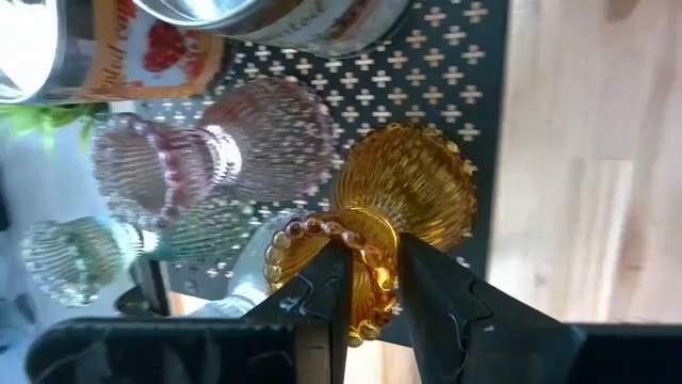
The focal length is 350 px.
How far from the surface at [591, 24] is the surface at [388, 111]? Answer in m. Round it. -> Estimated: 0.18 metres.
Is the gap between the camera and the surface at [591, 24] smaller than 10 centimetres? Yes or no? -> no
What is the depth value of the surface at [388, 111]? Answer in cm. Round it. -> Maybe 16 centimetres.
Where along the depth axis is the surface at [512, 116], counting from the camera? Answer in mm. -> Looks like 265 millimetres.
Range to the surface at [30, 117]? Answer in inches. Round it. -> Estimated at 11 inches.
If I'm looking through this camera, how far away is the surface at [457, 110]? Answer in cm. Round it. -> The surface at [457, 110] sits about 15 centimetres away.
